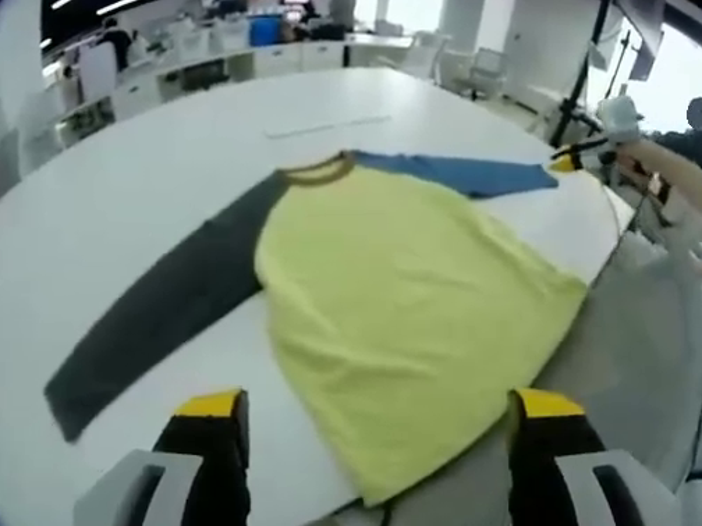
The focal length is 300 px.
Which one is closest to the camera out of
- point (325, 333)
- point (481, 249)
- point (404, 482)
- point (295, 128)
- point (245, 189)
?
point (404, 482)

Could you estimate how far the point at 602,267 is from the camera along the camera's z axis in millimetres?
353

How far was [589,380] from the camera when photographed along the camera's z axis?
22.9 centimetres

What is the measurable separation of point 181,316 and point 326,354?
16.0 cm

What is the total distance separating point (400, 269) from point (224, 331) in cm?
19.9

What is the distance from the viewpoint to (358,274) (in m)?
0.32

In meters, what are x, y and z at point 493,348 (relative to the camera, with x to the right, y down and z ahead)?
(0.142, 0.086, 0.263)

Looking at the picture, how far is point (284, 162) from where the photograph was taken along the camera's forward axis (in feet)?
1.58

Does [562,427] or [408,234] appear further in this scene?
[408,234]

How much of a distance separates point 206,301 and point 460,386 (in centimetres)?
26.5

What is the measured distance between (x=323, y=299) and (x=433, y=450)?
17.7cm

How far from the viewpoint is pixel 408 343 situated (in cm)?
26.6

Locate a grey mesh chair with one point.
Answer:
(635,345)

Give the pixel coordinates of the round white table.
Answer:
(85, 220)

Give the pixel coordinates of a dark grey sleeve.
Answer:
(162, 317)

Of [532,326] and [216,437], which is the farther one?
[532,326]

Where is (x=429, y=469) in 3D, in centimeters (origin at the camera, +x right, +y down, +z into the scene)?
(5.9, 16.3, 18.5)

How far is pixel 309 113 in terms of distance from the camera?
650mm

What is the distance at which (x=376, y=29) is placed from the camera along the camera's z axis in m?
3.57

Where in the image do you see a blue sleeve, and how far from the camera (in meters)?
(461, 173), 0.489 meters

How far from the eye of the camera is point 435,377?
9.56 inches
